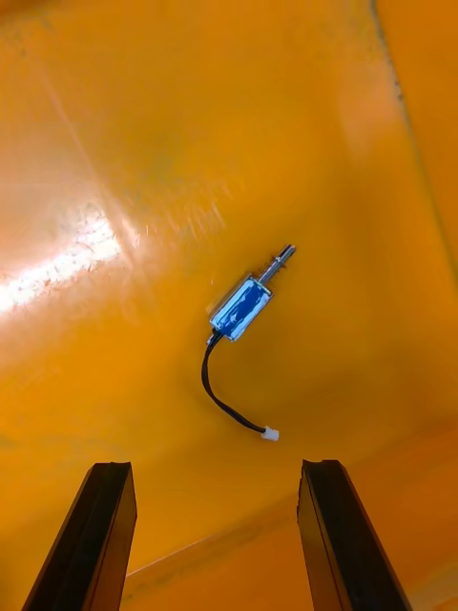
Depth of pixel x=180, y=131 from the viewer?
17.2 cm
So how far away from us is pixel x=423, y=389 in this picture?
20.8 cm
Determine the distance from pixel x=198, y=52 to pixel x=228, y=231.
8.1 cm
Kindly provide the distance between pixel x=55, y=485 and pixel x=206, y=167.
17.6 cm
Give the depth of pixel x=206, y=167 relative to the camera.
17.6 cm
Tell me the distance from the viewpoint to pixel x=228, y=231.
18.2 cm
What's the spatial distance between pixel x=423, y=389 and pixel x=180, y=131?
18.7 cm
